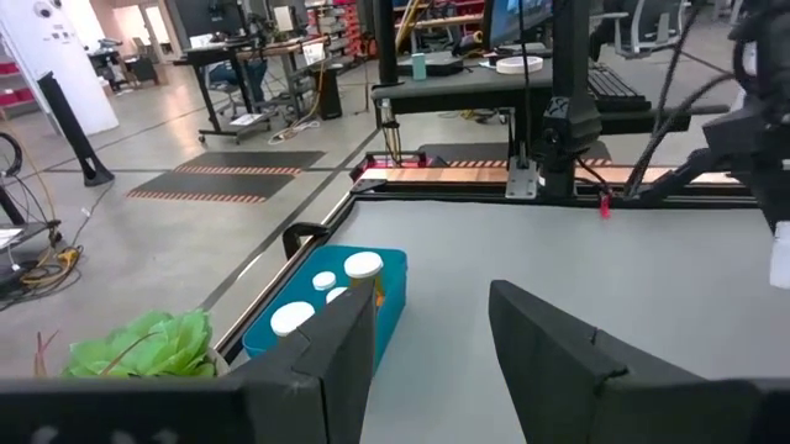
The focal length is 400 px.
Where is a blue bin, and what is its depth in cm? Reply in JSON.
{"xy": [327, 258], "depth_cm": 52.5}
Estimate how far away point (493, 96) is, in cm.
91.7
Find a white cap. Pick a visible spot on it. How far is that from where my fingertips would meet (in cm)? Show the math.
Where the fingertips would meet: at (435, 295), depth ≈ 11.0 cm
White cap: at (284, 318), depth ≈ 40.9 cm
Ahead = object depth − fingertip depth = 40.9 − 11.0 = 29.9 cm
Right of the fingertips ≈ -12.7 cm
Down from the fingertips ≈ 7.7 cm
Total distance = √(ahead² + right² + down²) = √(29.9² + (-12.7)² + 7.7²) = 33.4 cm
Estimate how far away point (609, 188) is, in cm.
65.5
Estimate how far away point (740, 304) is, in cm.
43.6
